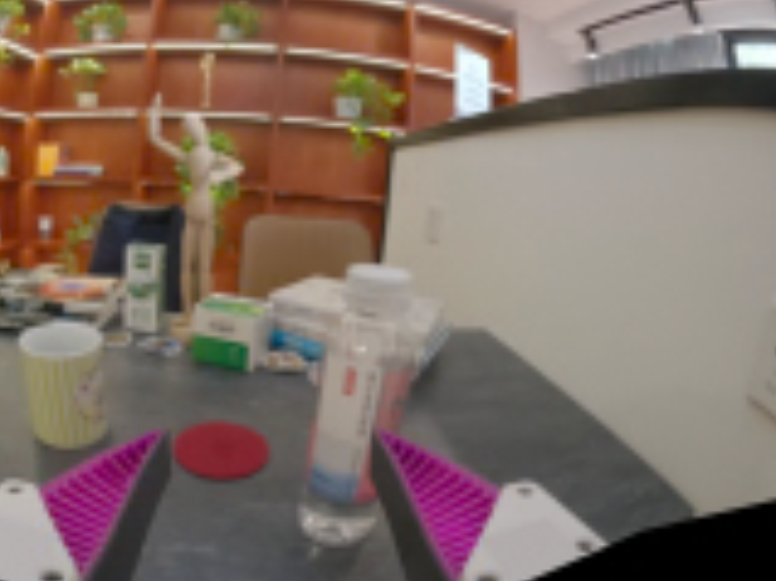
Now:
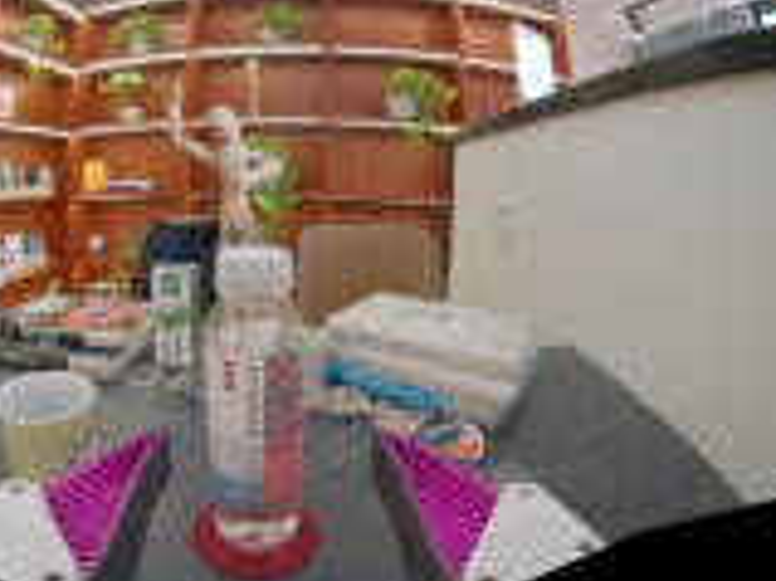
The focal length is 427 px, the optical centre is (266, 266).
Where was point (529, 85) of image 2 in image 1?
[464, 100]
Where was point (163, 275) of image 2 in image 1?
[136, 253]
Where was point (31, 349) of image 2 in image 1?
[17, 315]
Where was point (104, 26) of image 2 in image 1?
[69, 12]
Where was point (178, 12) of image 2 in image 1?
[142, 3]
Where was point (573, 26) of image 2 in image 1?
[525, 41]
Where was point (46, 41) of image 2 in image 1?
[13, 24]
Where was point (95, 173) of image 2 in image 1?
[49, 156]
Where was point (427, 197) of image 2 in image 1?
[365, 194]
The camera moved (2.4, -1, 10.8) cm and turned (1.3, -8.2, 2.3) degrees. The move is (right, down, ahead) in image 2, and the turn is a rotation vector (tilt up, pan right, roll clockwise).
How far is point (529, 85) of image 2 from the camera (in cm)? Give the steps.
Same point in image 1: (464, 100)
Lens distortion: too large to triangulate
Depth: about 73.5 cm
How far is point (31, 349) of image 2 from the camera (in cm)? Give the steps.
Same point in image 1: (17, 315)
Lens distortion: too large to triangulate
Depth: about 49.9 cm
